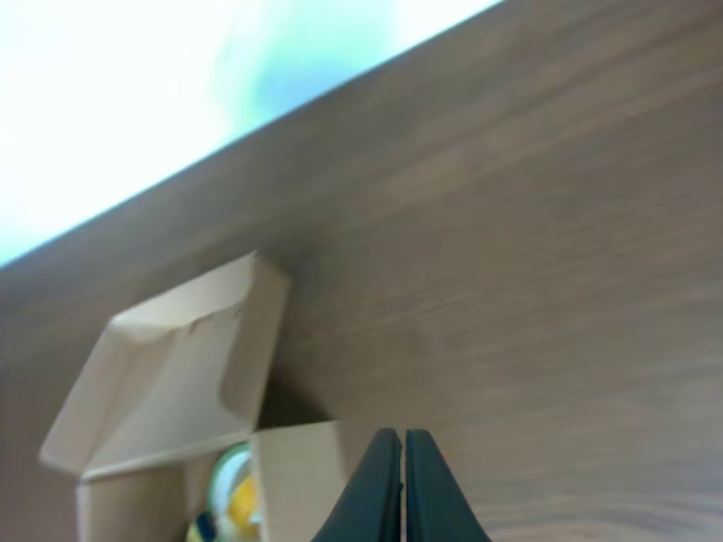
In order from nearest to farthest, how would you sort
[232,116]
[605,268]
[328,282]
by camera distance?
[605,268]
[328,282]
[232,116]

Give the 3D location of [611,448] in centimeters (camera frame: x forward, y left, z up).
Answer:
(31.3, -16.5, -11.8)

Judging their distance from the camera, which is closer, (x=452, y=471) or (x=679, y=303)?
(x=679, y=303)

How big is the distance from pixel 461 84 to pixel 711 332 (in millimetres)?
273

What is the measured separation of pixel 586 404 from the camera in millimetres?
325

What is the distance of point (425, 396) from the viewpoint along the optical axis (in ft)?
1.269

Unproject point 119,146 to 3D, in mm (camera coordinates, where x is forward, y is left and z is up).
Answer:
(545, 255, 132)

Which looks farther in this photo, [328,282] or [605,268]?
[328,282]

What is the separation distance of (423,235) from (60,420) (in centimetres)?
34.2

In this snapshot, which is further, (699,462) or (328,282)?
(328,282)

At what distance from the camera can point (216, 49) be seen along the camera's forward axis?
0.433 meters

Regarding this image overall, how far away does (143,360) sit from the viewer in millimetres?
486

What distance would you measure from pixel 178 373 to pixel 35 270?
1.314 feet

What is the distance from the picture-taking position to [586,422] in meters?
0.323

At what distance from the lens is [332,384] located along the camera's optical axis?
0.432 metres

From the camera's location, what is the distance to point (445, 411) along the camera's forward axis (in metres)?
0.376

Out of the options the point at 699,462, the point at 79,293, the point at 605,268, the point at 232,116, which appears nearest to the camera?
the point at 699,462

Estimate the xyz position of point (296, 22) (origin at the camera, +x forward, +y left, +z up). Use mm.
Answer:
(417, 54, 208)

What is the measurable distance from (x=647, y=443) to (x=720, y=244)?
0.453 feet

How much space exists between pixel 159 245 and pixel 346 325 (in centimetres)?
27.4

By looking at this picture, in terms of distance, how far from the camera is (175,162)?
1.918 ft

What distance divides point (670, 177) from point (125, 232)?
582mm

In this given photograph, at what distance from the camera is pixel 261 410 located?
1.533 ft
